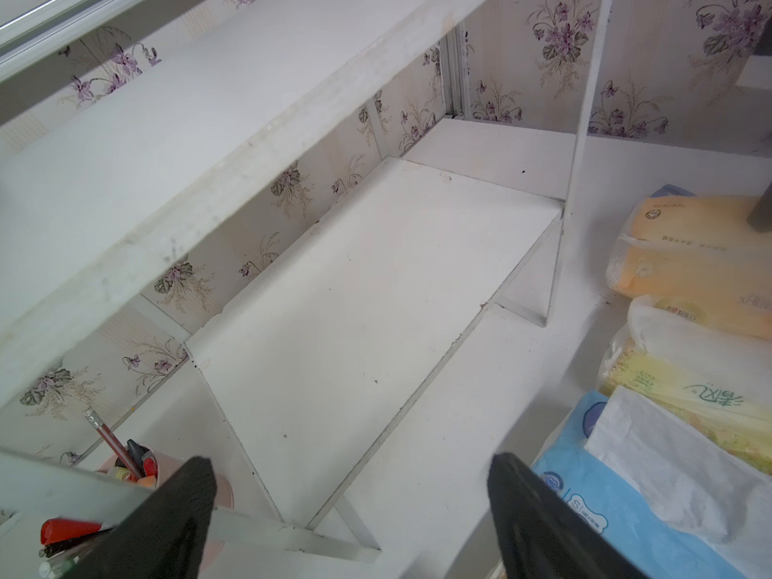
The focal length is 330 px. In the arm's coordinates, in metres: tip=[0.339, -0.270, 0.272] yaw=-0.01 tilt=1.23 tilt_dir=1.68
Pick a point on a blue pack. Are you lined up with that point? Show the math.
Blue pack: at (666, 551)
Spot straight below the gripper: (448, 557)
Offset right in the image ≈ 0.138 m
Offset up in the image ≈ -0.006 m
Image right, in the arm's axes = (cos(yaw), sin(yaw)) = (cos(-0.01), sin(-0.01)) = (1.000, -0.010)
Image up, in the arm's axes = (-sin(yaw), cos(yaw)) = (0.010, 1.000)
Move = offset right * image right + offset up * image up = 0.138 * (1.000, -0.010) + (-0.006) * (0.010, 1.000) = (0.138, -0.007) m
Target = tip + move = (0.339, -0.270) + (0.138, -0.007) = (0.477, -0.277) m
Length of the move = sqrt(0.138^2 + (-0.007)^2) = 0.138 m
Lined up (within 0.02 m)? 0.138 >= 0.02, so no
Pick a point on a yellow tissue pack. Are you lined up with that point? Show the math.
Yellow tissue pack: at (717, 405)
Spot straight below the gripper: (448, 557)
Offset right in the image ≈ 0.223 m
Offset up in the image ≈ 0.078 m
Image right, in the arm's axes = (cos(yaw), sin(yaw)) = (cos(-0.01), sin(-0.01)) = (1.000, -0.010)
Image up, in the arm's axes = (-sin(yaw), cos(yaw)) = (0.010, 1.000)
Move = offset right * image right + offset up * image up = 0.223 * (1.000, -0.010) + 0.078 * (0.010, 1.000) = (0.224, 0.076) m
Target = tip + move = (0.339, -0.270) + (0.224, 0.076) = (0.563, -0.194) m
Length of the move = sqrt(0.224^2 + 0.076^2) = 0.237 m
Lined up (within 0.02 m)? 0.237 >= 0.02, so no
